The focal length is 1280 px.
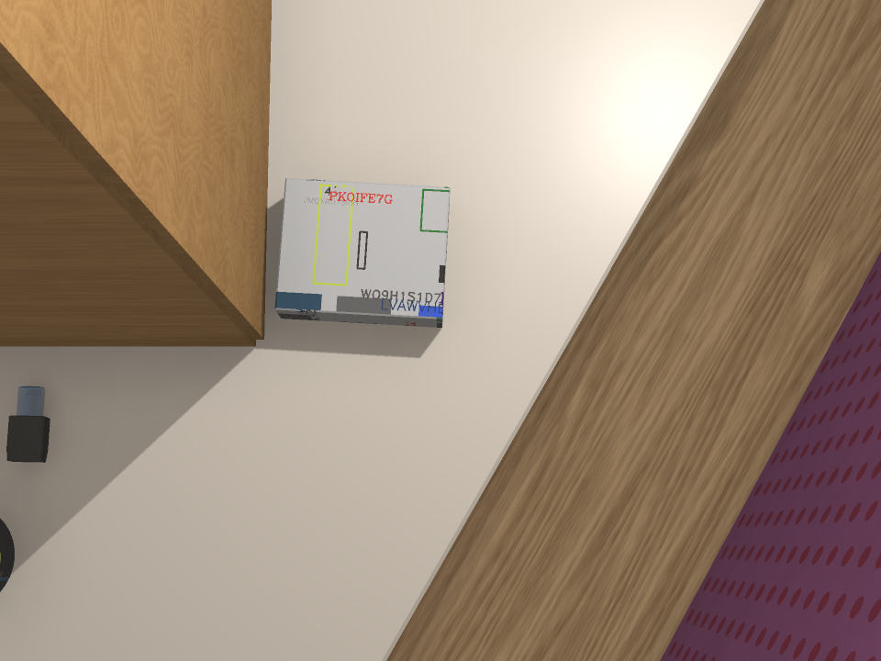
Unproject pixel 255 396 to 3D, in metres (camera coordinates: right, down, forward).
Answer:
(-0.095, 0.034, 0.658)

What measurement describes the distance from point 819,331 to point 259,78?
93.7 cm

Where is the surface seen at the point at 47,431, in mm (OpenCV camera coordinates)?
(-199, 51, 650)

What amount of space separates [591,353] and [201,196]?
37.95 inches

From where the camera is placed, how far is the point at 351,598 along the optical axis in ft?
2.104

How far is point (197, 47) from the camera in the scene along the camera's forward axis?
0.484 meters

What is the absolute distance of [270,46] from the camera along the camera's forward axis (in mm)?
686

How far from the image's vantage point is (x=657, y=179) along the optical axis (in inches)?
26.62

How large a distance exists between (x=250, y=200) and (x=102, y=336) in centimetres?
10.0

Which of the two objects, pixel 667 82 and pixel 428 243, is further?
pixel 667 82

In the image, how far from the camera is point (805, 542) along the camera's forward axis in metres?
1.071

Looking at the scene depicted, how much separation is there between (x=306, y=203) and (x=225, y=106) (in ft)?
0.356

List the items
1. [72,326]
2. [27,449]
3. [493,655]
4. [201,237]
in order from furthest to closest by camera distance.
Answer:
[493,655] → [27,449] → [72,326] → [201,237]

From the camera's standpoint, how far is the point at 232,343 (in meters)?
0.653

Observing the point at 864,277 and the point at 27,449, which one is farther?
the point at 864,277

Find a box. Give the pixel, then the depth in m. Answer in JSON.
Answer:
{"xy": [362, 252], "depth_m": 0.642}

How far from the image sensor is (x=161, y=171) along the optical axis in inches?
16.59

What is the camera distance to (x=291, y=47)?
68.9cm
